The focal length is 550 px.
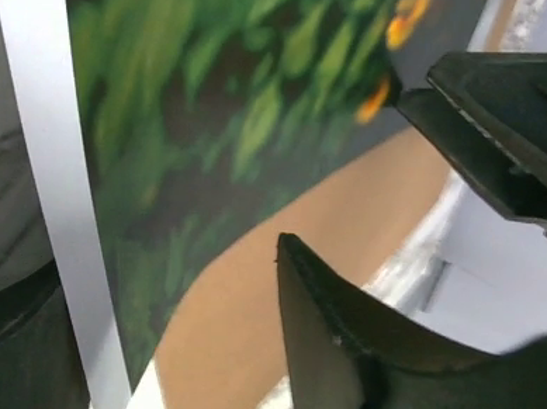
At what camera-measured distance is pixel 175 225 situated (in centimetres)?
16.4

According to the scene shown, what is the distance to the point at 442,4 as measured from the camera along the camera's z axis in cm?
24.9

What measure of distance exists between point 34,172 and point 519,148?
0.566ft

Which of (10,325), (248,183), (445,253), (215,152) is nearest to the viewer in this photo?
(10,325)

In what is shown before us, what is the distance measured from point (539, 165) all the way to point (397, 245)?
0.774ft

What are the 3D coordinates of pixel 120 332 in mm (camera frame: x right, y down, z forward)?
(-48, 40, 170)

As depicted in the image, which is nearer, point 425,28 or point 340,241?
point 425,28

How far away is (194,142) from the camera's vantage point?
15.2 centimetres

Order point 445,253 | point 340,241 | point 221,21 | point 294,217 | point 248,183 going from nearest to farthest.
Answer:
point 221,21 < point 248,183 < point 294,217 < point 340,241 < point 445,253

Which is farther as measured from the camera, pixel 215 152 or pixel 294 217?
pixel 294 217

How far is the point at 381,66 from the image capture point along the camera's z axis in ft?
0.759

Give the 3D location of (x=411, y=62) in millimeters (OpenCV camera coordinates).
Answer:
(62, -65, 255)

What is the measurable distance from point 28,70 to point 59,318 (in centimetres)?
4.6

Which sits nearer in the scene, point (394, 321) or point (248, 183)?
point (394, 321)

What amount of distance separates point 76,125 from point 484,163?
0.210 meters

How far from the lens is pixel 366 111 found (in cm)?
24.4

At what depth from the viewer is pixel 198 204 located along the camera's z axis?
169 mm

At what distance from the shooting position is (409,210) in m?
0.416

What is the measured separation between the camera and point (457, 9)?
10.54 inches

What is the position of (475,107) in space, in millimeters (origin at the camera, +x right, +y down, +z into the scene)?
(75, -37, 213)

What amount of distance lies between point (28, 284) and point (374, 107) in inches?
7.24

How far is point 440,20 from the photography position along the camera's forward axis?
0.842ft

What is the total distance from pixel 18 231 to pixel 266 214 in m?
0.109
